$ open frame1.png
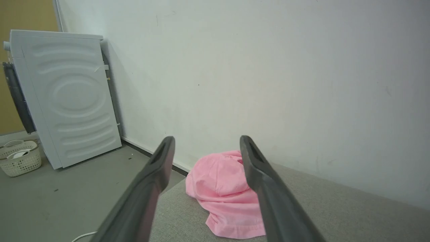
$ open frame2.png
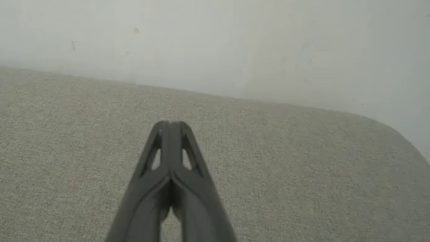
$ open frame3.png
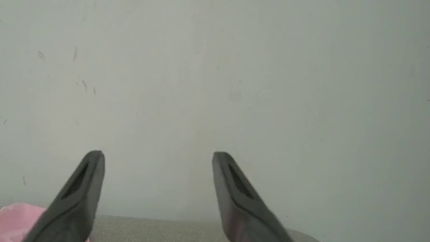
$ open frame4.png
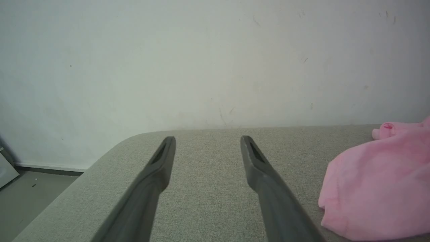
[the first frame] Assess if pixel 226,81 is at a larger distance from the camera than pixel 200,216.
Yes
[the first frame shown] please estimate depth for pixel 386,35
~323 mm
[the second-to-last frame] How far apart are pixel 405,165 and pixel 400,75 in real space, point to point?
~182 mm
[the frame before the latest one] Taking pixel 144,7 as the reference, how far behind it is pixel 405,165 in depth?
~166 mm
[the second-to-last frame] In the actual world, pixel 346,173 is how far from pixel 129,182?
~427 mm
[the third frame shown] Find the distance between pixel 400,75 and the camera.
~579 mm
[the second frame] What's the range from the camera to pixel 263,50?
~523 mm
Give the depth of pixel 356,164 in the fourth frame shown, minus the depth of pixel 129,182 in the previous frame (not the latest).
-343 mm
